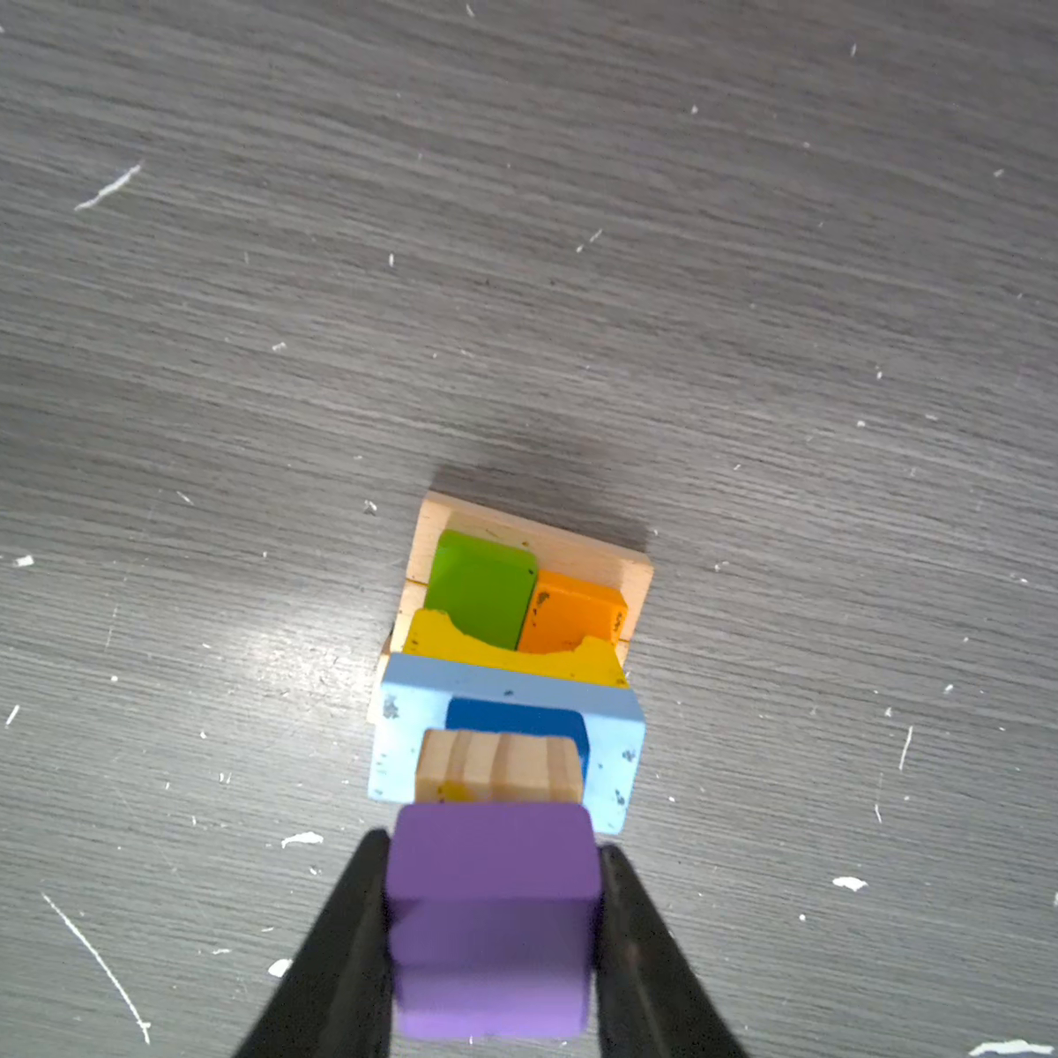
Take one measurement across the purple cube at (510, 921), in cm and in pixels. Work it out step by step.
Physical size ≈ 2.7 cm
Edges: (390, 921), (596, 921)
Size in the image = 596 - 390 = 206 px
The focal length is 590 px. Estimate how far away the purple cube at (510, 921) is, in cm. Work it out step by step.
Depth = focal length × physical size / size in the image = 590 × 2.7 / 206 = 7.7 cm
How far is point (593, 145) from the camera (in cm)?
16.8
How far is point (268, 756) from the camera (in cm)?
21.9
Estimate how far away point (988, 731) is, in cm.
21.3
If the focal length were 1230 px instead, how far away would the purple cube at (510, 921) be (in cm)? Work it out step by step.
Depth = focal length × physical size / size in the image = 1230 × 2.7 / 206 = 16.1 cm
